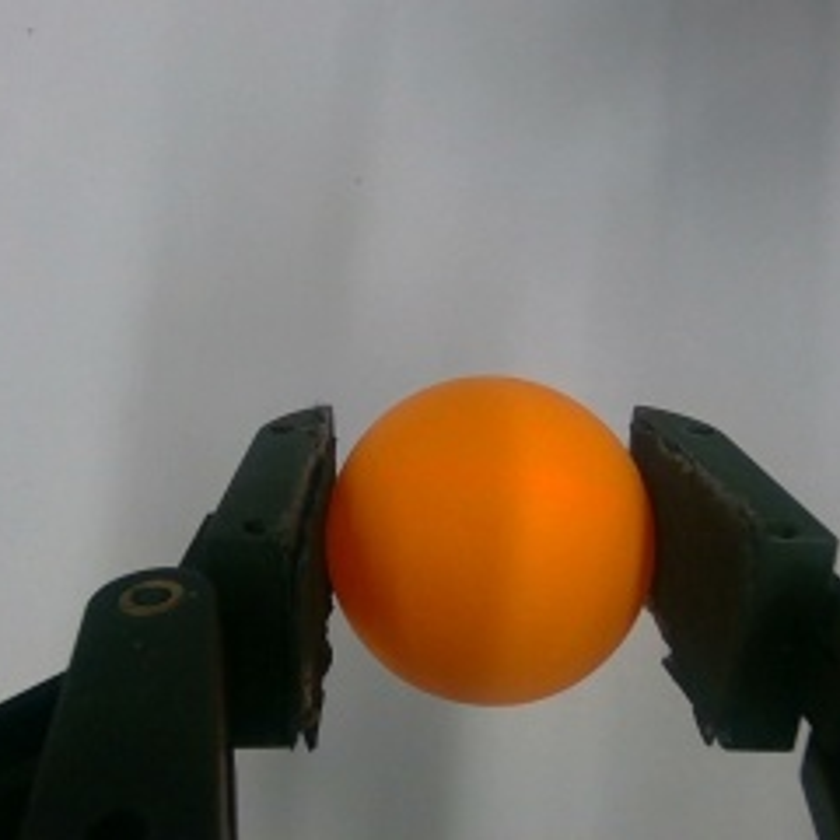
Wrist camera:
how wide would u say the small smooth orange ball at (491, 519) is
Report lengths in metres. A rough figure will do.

Approximately 0.03 m.

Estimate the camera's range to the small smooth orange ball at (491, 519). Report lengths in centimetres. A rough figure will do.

The camera is 7 cm from the small smooth orange ball at (491, 519).

